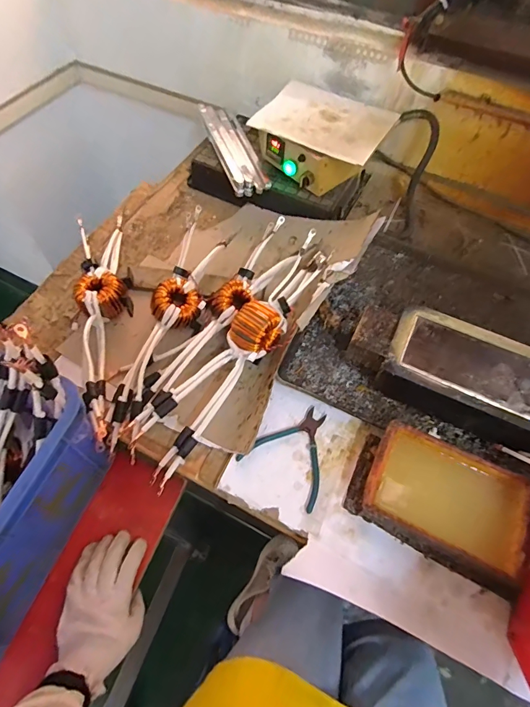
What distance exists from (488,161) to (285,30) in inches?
20.50

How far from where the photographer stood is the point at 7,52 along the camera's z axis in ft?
4.230

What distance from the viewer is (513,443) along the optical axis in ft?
1.808

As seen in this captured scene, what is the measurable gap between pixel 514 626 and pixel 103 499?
0.592 metres

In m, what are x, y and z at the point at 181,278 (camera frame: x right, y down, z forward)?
(-0.150, -0.135, 0.707)

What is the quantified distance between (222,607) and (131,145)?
4.671 feet

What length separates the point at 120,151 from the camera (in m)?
1.322

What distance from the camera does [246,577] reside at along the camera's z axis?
1045mm

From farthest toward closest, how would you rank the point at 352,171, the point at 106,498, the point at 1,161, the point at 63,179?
the point at 63,179 > the point at 1,161 > the point at 352,171 > the point at 106,498

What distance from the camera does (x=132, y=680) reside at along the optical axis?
88.4cm

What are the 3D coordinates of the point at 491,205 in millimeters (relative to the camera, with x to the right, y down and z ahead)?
(531, -346, 925)

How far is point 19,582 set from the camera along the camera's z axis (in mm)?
519

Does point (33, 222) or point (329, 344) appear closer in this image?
point (329, 344)

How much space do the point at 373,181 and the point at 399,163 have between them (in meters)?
0.071

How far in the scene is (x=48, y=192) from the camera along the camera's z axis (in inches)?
50.79

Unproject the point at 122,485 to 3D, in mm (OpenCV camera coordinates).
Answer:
(-232, 214, 642)

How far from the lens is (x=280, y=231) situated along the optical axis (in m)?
0.868

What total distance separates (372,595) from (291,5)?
1120 millimetres

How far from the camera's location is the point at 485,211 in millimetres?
921

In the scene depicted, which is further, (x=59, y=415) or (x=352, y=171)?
(x=352, y=171)

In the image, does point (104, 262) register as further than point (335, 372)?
Yes

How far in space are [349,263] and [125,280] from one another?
0.415 meters

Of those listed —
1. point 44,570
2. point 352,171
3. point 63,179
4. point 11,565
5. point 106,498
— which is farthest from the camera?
point 63,179
